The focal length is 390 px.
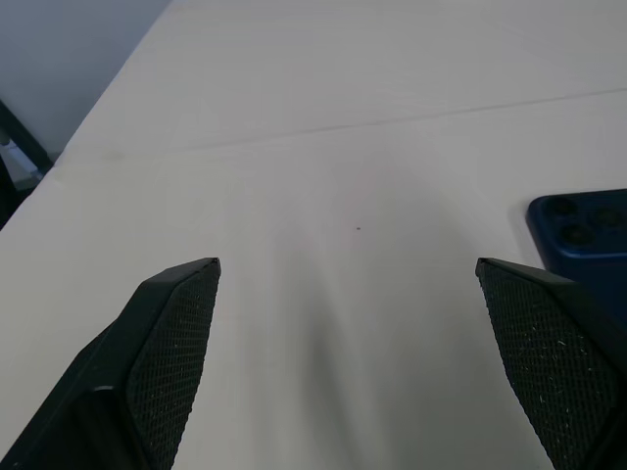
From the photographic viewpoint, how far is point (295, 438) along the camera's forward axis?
6.08 inches

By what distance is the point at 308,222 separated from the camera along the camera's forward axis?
23.3 centimetres

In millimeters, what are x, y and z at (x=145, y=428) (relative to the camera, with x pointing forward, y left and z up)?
(60, 26, -30)

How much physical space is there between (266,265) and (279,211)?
43 millimetres

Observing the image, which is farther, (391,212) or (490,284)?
(391,212)

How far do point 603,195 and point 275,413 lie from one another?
0.644 ft

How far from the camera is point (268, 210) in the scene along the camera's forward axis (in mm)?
247

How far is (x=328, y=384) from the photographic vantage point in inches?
6.58

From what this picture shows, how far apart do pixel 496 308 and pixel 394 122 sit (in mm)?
221

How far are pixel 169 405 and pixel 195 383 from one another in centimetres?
1.4

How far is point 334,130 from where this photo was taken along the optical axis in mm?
295

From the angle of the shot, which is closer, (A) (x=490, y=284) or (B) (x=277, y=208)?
(A) (x=490, y=284)

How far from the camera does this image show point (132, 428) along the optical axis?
0.057 metres

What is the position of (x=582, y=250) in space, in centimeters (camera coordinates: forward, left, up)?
(18.1, -12.7, -0.6)

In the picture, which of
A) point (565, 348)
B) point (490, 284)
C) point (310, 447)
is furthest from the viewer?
point (310, 447)

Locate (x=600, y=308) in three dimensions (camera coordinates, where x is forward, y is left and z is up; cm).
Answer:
(6.7, -5.0, -1.3)

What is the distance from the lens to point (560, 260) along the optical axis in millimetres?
182

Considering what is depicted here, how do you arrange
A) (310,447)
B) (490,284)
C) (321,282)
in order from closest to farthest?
(490,284), (310,447), (321,282)

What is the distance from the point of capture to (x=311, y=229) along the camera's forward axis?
22.9 centimetres

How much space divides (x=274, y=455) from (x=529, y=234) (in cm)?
16.6

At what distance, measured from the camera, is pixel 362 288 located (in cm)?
19.5

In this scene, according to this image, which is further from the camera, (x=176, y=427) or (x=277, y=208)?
(x=277, y=208)

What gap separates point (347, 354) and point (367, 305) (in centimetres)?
2.7
